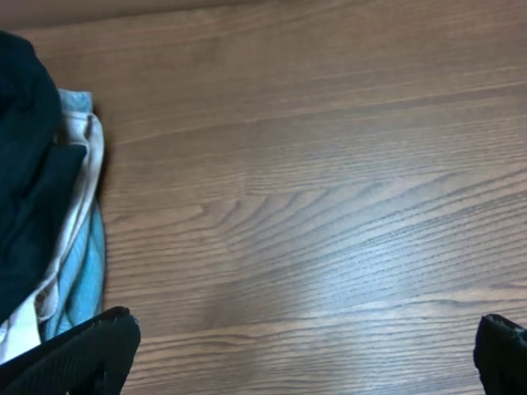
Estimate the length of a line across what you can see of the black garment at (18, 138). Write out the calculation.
True size: about 21.5 cm
Edge pixels: (18, 38), (18, 305)
Size in the image = 305 - 38 = 267 px
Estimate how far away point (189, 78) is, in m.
0.416
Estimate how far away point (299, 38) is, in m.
0.432
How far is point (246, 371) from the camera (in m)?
0.325
